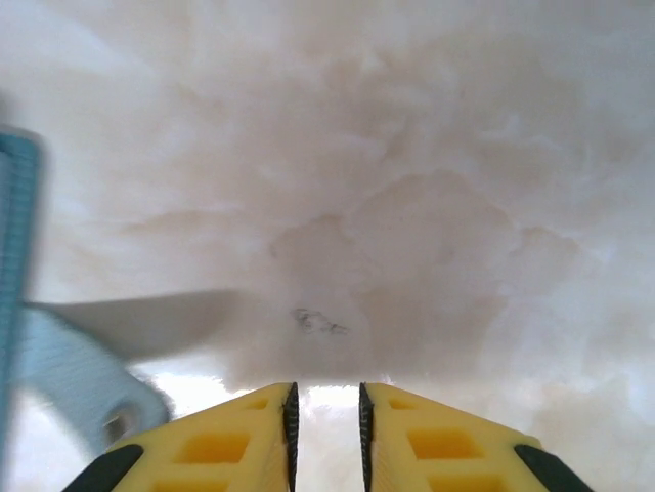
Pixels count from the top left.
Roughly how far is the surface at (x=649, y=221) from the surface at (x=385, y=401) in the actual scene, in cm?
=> The distance is about 10.0 centimeters.
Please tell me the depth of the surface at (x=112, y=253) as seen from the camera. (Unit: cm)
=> It's roughly 10.6 centimeters from the lens.
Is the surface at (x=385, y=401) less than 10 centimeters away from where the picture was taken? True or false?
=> true
